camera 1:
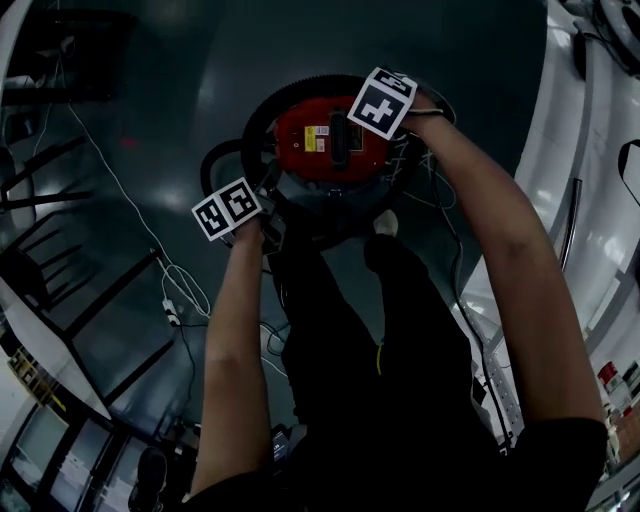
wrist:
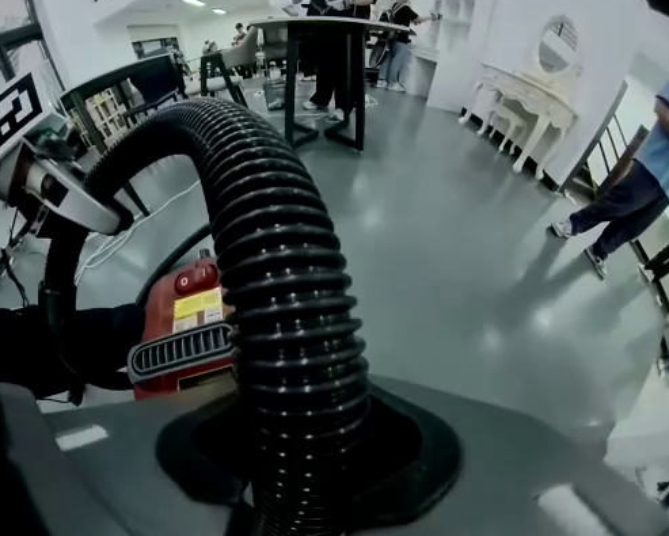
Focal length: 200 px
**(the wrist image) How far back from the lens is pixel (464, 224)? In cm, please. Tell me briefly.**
The picture puts pixel (464, 224) at a depth of 96.5 centimetres.

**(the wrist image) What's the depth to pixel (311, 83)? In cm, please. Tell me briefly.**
Looking through the camera, pixel (311, 83) is about 257.1 centimetres away.

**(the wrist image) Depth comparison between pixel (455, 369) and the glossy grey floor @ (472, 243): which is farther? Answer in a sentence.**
Between pixel (455, 369) and the glossy grey floor @ (472, 243), the object deeper in the scene is the glossy grey floor @ (472, 243).

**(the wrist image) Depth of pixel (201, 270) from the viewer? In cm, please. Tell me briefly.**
The distance from the camera to pixel (201, 270) is 21.7 centimetres.

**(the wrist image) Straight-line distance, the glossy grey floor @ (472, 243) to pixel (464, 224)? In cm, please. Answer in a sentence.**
distance from the glossy grey floor @ (472, 243) to pixel (464, 224) is roughly 12.3 centimetres

